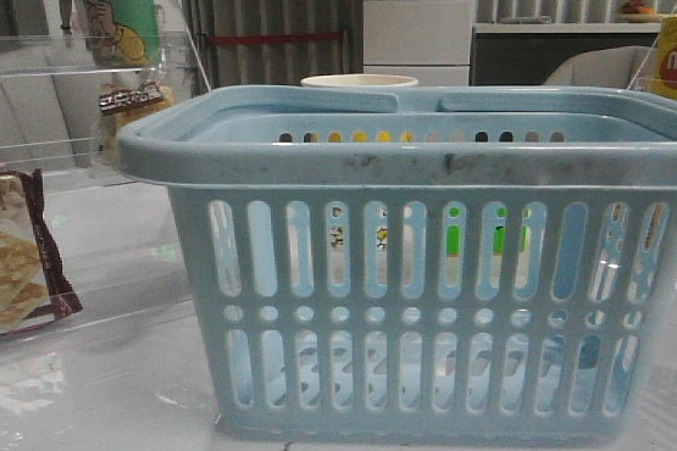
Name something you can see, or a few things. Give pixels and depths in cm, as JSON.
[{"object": "bagged bread in clear wrapper", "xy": [121, 105], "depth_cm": 54.3}, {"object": "brown cracker snack bag", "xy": [27, 282], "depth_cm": 47.1}, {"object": "beige armchair background", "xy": [622, 68], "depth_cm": 163.0}]
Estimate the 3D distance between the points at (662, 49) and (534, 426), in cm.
48.2
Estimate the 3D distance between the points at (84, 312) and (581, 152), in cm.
43.0
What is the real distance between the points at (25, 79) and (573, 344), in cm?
165.6
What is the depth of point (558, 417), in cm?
34.4
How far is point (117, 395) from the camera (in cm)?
41.0
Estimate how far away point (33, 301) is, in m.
0.474
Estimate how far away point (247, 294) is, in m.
0.314
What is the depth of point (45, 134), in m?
1.552
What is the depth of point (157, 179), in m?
0.272
